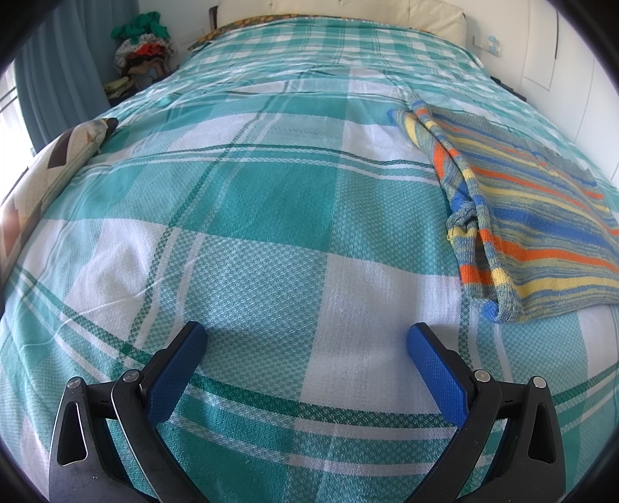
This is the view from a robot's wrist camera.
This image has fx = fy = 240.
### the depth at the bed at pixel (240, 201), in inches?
roughly 5.3 in

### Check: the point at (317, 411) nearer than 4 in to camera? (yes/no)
yes

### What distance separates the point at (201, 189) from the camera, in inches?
roughly 5.7 in

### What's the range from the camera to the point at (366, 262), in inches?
roughly 4.2 in

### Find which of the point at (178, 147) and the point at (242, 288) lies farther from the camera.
the point at (178, 147)

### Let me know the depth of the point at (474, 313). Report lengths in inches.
roughly 3.5 in

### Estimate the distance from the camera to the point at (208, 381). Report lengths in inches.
roughly 3.1 in

